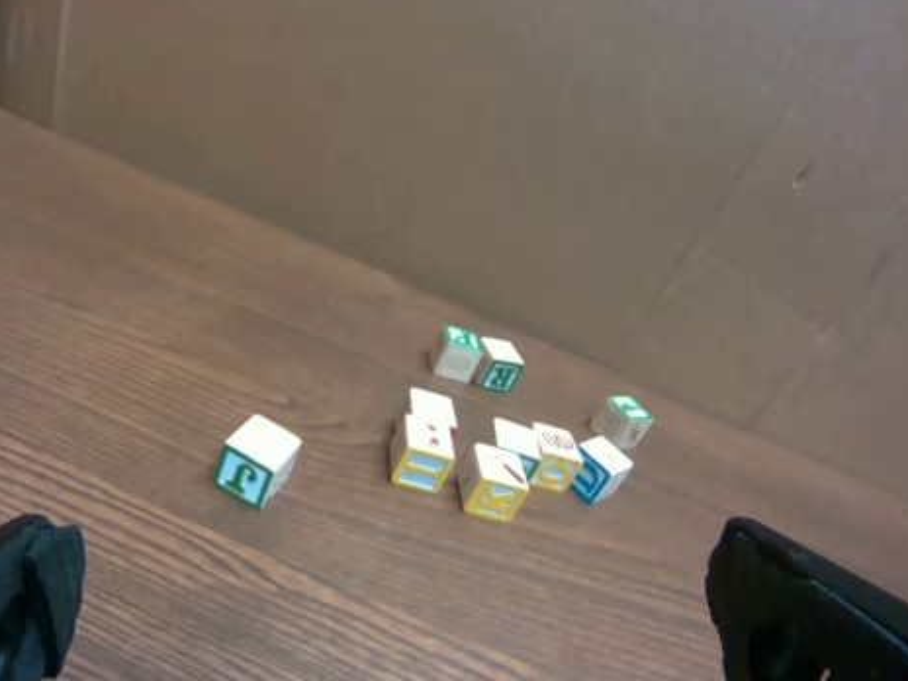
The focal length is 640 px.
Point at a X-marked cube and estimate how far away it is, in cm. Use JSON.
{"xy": [419, 453], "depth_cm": 36.2}
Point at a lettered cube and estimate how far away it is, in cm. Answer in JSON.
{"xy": [494, 488], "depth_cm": 36.5}
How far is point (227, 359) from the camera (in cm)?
41.8
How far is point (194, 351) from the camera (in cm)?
41.4
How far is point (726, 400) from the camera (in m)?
0.611
